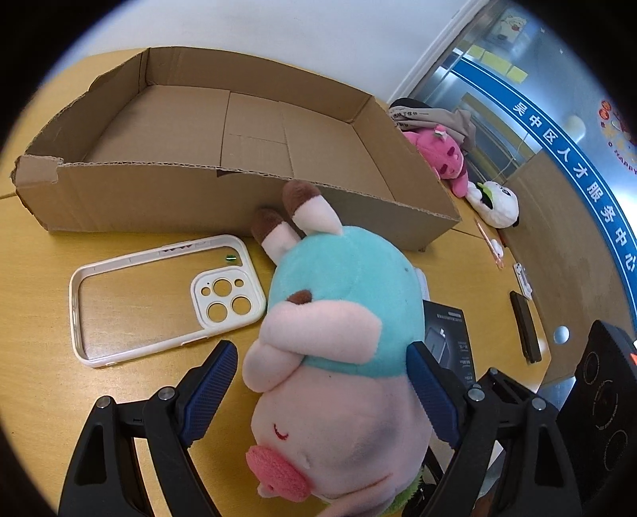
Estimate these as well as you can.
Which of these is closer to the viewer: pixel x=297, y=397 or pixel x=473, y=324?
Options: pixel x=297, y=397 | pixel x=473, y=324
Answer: pixel x=297, y=397
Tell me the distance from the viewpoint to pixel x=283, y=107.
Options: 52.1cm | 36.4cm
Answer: 36.4cm
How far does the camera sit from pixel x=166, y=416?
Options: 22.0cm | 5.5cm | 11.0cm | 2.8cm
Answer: 5.5cm
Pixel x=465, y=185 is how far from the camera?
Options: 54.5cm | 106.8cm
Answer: 54.5cm
